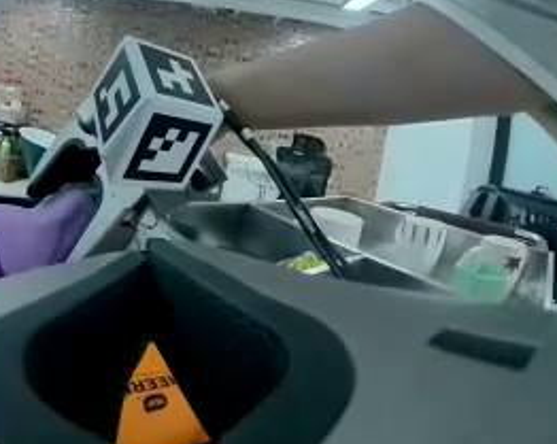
**Question:** Is the purple cloth @ x=24, y=234 less than 30 cm from the camera? (Y/N)
**Answer:** Y

**Question:** What's the depth to point x=362, y=190? In cm, please. Roughly is fine. Digits only.
**Answer:** 413

**Question:** Calculate the distance from the purple cloth @ x=24, y=234 to point x=417, y=179. In cm, please. Roughly is fine. Digits only.
**Answer:** 365

**Question:** Estimate depth: point x=417, y=179. In cm, please. Roughly is fine. Digits only.
**Answer:** 347

**Question:** Can you tell how far point x=56, y=62 is from the camera? In cm, please. Roughly is fine. Digits only.
**Answer:** 269

**Question:** Point x=73, y=11: less than 200 cm from camera? (Y/N)
**Answer:** N

